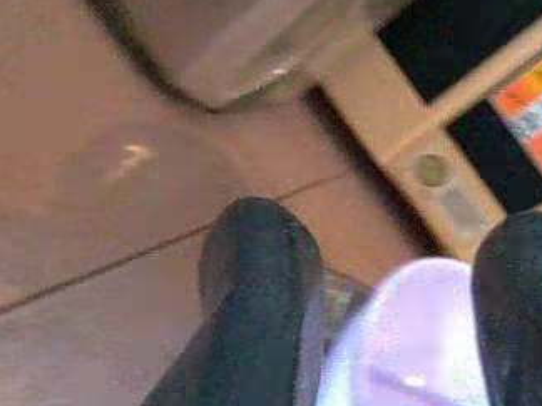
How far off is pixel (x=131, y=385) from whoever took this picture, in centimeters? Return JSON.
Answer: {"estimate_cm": 19.4}
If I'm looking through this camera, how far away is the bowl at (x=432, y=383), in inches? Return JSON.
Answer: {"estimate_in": 9.3}
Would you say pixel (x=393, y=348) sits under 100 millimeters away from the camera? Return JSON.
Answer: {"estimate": false}
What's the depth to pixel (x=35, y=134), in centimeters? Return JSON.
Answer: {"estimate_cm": 22.8}
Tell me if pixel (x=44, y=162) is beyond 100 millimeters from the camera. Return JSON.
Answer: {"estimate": true}
